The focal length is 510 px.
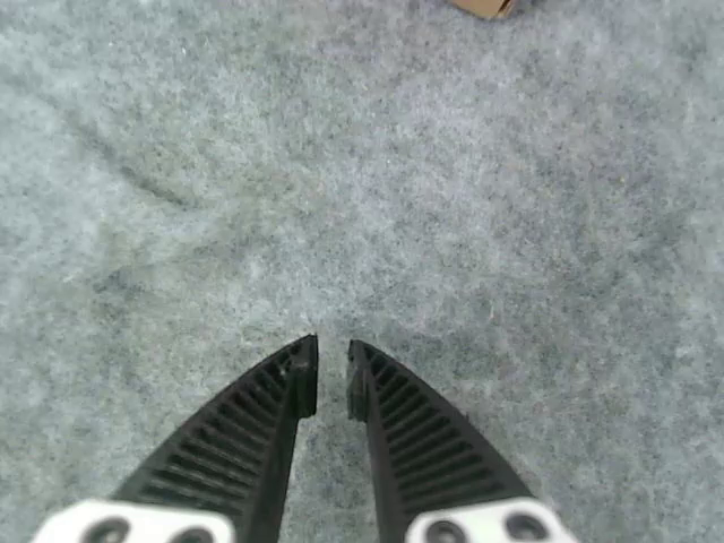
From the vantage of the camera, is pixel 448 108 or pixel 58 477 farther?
pixel 448 108

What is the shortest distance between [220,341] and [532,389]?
0.088 m

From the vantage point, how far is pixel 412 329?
14.3cm

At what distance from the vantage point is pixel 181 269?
13.9 centimetres

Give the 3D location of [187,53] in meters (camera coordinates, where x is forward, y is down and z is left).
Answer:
(0.145, -0.062, 0.052)

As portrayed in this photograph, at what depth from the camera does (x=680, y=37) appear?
16.4 centimetres

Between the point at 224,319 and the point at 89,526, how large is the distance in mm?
72

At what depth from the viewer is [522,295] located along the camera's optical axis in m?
0.148

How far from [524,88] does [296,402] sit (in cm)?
11.4

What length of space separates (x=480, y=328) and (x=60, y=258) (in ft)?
0.376

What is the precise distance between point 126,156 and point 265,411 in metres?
0.083

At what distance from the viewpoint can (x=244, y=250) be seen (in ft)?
0.464

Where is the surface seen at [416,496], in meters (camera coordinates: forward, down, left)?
(0.083, 0.036, -0.007)

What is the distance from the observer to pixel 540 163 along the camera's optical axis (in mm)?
154

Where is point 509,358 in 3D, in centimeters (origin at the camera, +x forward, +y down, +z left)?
(14.6, 2.4, -3.9)

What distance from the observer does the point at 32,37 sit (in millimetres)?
139

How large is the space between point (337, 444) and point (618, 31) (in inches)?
6.00

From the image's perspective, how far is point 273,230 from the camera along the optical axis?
0.143 metres

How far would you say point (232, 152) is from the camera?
5.66 inches
